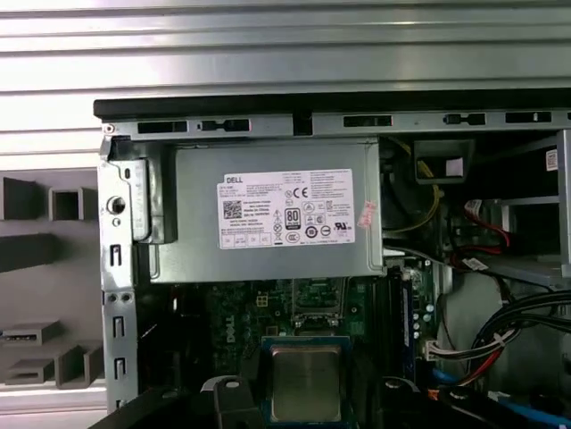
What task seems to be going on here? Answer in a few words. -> Handling a CPU over an open desktop computer
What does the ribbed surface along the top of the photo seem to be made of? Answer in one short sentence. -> It seems to be made of bare, silvery metal.
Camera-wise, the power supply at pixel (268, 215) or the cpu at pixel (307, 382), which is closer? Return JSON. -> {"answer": "cpu"}
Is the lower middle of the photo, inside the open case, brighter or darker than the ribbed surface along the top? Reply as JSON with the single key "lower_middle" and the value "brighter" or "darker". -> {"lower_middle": "darker"}
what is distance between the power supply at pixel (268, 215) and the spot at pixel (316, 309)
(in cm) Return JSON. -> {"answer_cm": 16.9}
